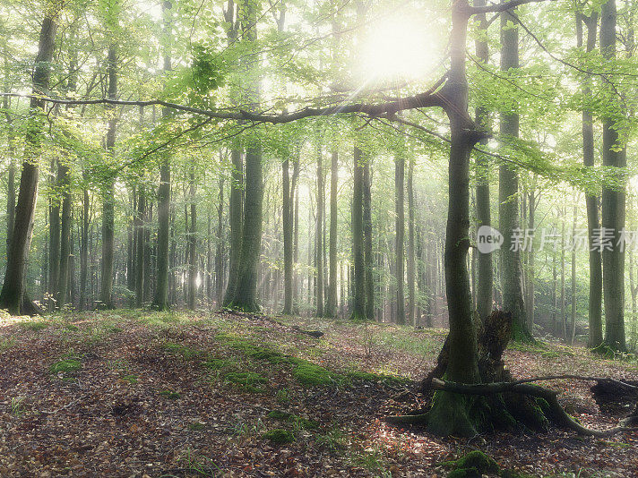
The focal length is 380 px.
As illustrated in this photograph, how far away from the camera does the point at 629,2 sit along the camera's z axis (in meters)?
11.9

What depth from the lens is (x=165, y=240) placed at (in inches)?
557

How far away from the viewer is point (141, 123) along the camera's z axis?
17134mm

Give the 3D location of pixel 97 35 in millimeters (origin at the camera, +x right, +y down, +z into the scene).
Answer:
(-8511, -7822, 14662)

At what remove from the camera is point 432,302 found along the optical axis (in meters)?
33.7

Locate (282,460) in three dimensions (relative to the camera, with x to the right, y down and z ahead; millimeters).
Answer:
(-398, 2428, 4193)

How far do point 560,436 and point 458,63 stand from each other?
16.8 ft

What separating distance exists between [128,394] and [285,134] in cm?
518

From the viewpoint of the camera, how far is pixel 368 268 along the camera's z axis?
1806cm

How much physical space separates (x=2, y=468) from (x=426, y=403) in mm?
5050

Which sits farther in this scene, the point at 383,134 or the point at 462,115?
the point at 383,134

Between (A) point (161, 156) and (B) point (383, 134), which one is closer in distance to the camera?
(A) point (161, 156)

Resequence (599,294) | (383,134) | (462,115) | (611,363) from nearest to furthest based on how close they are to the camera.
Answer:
(462,115), (383,134), (611,363), (599,294)

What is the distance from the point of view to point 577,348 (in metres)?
13.5

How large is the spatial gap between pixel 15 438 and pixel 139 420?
1.24m

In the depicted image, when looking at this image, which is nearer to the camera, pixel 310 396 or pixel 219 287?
pixel 310 396

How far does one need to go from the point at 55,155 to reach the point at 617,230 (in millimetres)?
15241

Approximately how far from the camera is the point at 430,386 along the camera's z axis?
6.03 meters

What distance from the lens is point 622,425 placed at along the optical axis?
539cm

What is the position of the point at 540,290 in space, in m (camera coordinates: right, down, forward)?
(22.15, 5.15, 38.39)

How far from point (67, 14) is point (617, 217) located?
1870 centimetres

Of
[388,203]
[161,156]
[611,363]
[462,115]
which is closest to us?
[462,115]

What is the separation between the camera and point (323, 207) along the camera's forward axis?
2435 centimetres
